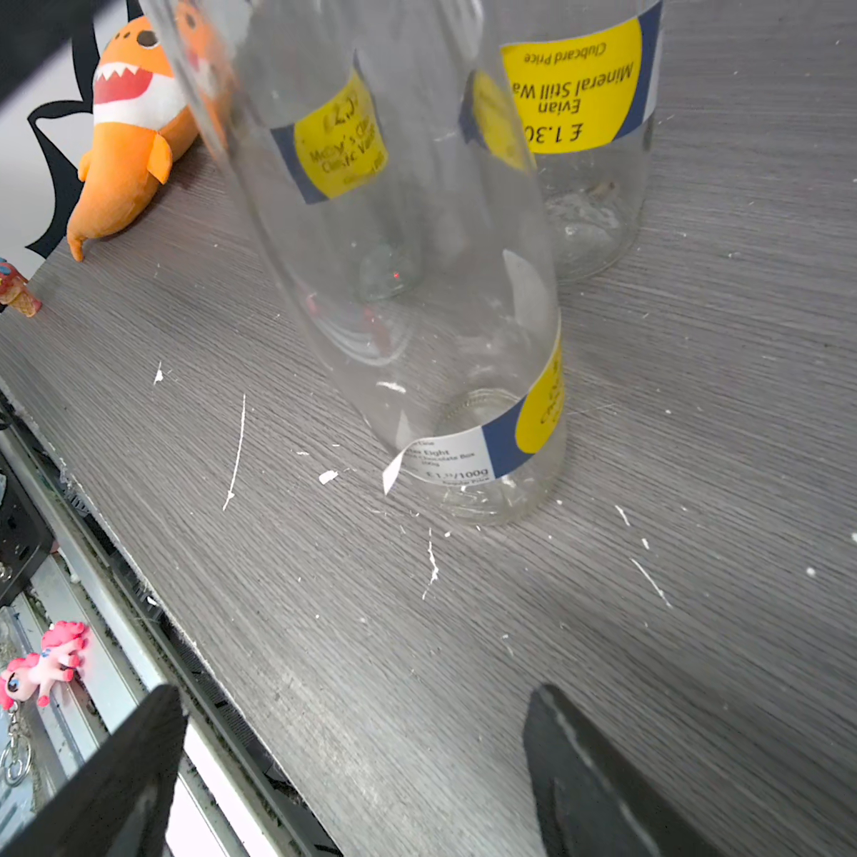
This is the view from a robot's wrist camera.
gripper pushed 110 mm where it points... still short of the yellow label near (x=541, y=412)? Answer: no
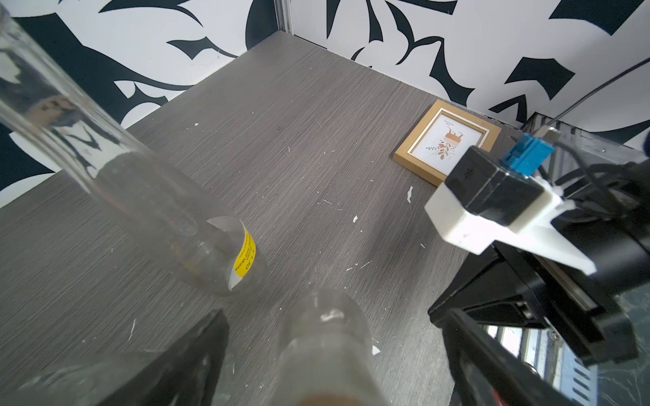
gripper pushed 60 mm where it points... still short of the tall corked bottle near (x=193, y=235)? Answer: yes
